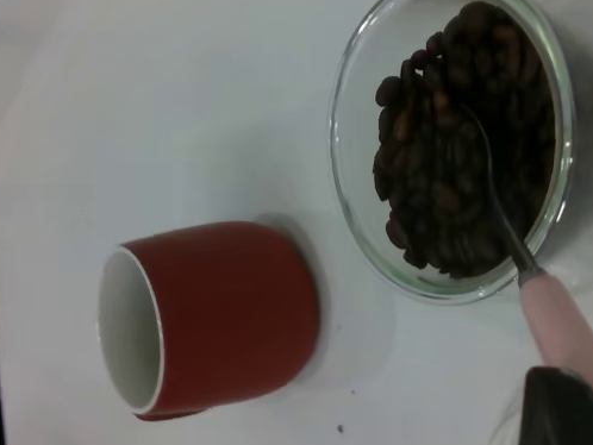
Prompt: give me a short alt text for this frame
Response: Mug beside a bowl of coffee beans with a spoon

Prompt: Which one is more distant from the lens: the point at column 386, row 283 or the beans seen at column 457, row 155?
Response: the point at column 386, row 283

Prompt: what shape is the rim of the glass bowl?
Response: round

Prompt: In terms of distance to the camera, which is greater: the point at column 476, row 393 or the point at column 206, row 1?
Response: the point at column 206, row 1

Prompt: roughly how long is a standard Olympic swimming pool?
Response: 50 metres

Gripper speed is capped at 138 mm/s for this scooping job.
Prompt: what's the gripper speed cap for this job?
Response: The gripper speed is capped at 138 mm/s.

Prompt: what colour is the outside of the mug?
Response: dark red

